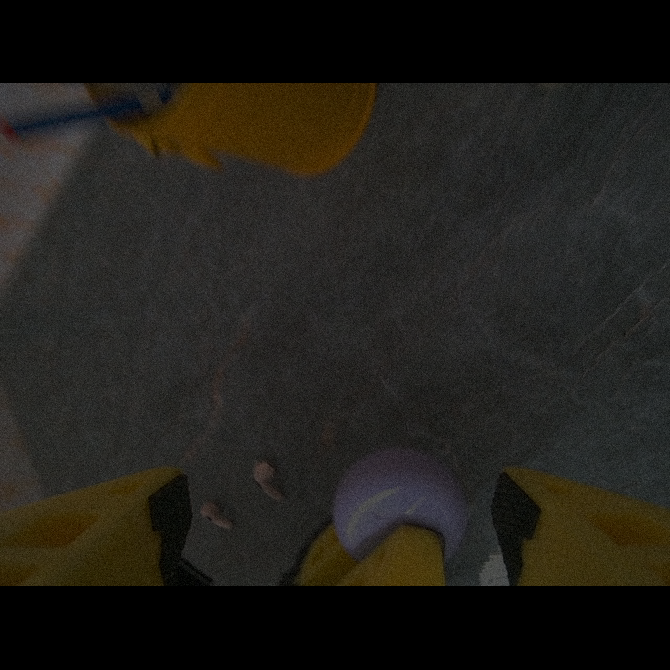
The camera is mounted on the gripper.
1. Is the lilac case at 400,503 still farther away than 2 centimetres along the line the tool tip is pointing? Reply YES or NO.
YES
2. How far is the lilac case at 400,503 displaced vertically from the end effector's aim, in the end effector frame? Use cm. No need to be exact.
down 4 centimetres
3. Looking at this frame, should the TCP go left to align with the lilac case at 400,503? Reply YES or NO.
NO
